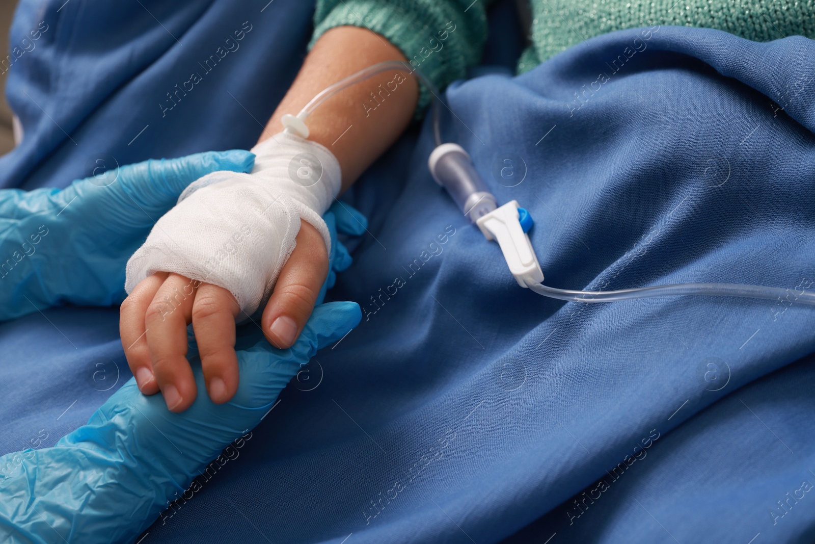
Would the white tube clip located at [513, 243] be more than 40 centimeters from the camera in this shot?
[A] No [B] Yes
[A]
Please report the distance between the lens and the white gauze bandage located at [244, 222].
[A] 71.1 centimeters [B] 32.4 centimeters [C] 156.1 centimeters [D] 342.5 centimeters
[B]
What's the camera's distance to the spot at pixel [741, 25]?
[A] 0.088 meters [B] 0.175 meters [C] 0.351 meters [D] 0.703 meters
[C]
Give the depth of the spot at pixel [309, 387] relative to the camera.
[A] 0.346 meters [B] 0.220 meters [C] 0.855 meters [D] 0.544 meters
[A]
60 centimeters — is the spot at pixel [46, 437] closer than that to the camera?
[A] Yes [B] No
[A]
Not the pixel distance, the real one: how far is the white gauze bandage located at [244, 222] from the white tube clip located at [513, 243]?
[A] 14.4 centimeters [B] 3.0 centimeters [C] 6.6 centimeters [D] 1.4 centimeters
[A]
